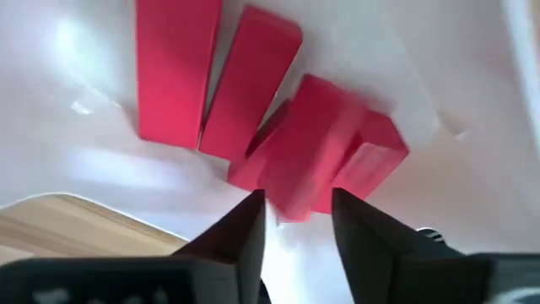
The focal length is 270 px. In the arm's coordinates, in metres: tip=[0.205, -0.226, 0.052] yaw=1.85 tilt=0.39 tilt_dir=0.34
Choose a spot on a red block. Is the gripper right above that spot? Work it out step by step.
Red block: pixel (177, 22)
Going straight down, the gripper lands at: (299, 175)
Error right in the image ≈ -0.046 m
Error up in the image ≈ 0.055 m
Image right, in the arm's axes = (cos(yaw), sin(yaw)) = (cos(1.85), sin(1.85)) = (-0.276, 0.961)
Image up, in the arm's axes = (-sin(yaw), cos(yaw)) = (-0.961, -0.276)
Move = error right × image right + error up × image up = -0.046 × (-0.276, 0.961) + 0.055 × (-0.961, -0.276) = (-0.040, -0.059) m
New position = tip + move = (0.205, -0.226) + (-0.040, -0.059) = (0.165, -0.285) m
Length of the move = √((-0.040)² + (-0.059)²) = 0.071 m
Lined up (within 0.02 m)? 0.071 ≥ 0.02, so no
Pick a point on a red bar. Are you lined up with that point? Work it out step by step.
Red bar: pixel (317, 130)
Going straight down, the gripper lands at: (299, 175)
Error right in the image ≈ 0.007 m
Error up in the image ≈ 0.018 m
Image right, in the arm's axes = (cos(yaw), sin(yaw)) = (cos(1.85), sin(1.85)) = (-0.276, 0.961)
Image up, in the arm's axes = (-sin(yaw), cos(yaw)) = (-0.961, -0.276)
Move = error right × image right + error up × image up = 0.007 × (-0.276, 0.961) + 0.018 × (-0.961, -0.276) = (-0.019, 0.002) m
New position = tip + move = (0.205, -0.226) + (-0.019, 0.002) = (0.186, -0.224) m
Length of the move = √((-0.019)² + 0.002²) = 0.019 m
Lined up (within 0.02 m)? 0.019 < 0.02, so yes
